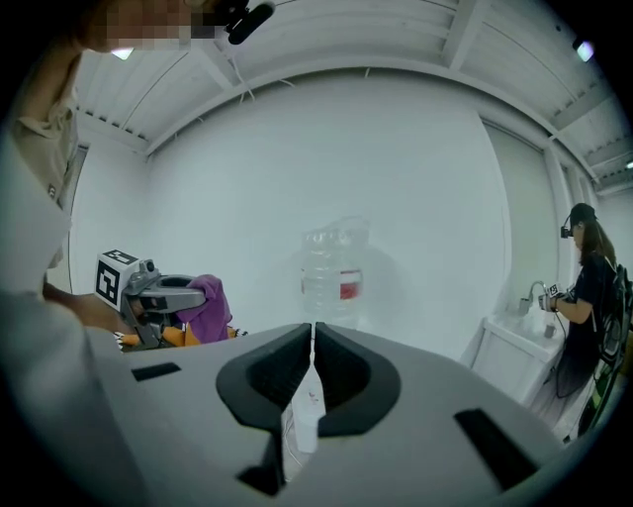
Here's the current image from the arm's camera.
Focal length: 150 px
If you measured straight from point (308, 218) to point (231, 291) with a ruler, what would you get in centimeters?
74.4 cm or so.
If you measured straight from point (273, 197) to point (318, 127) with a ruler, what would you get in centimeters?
57.8 cm or so.
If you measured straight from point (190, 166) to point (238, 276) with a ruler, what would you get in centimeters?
127.7 cm or so.
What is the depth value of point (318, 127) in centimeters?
Approximately 83.3 cm.
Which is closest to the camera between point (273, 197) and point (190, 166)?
Point (273, 197) is the nearer one.
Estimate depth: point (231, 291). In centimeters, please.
96.1 cm from the camera.
